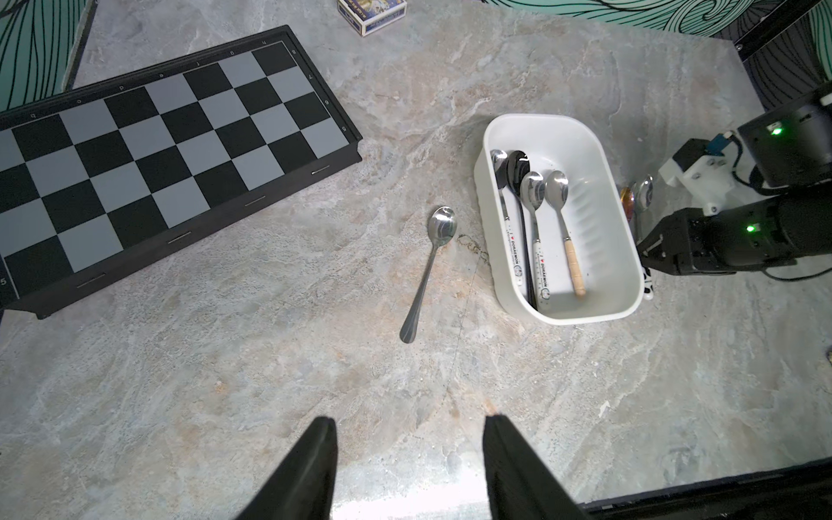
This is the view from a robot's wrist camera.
What lateral direction should the gripper take to retreat from the white storage box at (556, 139)? Return JSON.
Answer:
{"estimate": "left"}
Please state how far the black spoon at (518, 167) has to travel left/right, up/down and forward/back, in directions relative to the camera, to get to the silver spoon at (556, 181). In millimeters, please. Roughly is fine. Positive means right and up and forward. Return JSON.
Answer:
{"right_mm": 55, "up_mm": -16, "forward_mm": 8}
